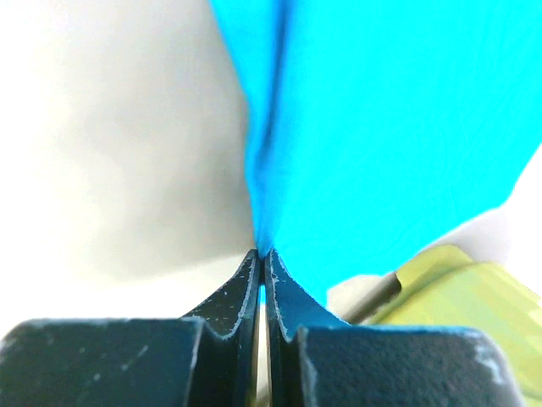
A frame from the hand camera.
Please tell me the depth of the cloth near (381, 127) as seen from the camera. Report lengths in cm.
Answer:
About 14.7 cm
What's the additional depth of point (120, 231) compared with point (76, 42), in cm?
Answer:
About 3.9 cm
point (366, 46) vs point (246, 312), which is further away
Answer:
Point (366, 46)
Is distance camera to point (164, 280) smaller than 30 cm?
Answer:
Yes
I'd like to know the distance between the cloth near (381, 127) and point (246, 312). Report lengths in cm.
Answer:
About 10.6 cm
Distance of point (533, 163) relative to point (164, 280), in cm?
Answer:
About 26.6 cm
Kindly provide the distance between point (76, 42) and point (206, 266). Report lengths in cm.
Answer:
About 9.9 cm
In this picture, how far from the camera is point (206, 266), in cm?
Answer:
About 14.9 cm
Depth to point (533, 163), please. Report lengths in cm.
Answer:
About 24.1 cm
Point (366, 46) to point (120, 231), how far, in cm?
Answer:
About 11.0 cm
